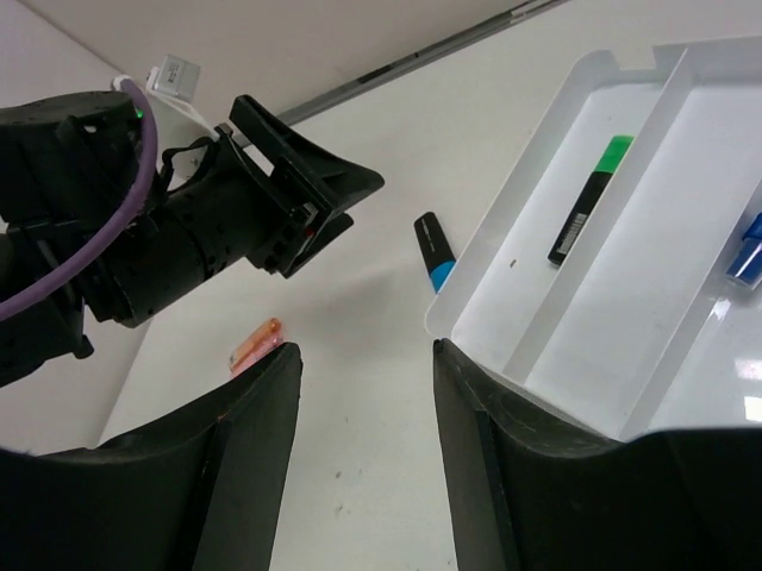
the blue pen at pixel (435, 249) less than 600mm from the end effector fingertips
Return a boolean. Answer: true
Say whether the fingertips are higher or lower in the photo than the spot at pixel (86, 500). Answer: higher
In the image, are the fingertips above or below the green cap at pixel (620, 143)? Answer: below
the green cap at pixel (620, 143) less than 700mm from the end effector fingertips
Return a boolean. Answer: true
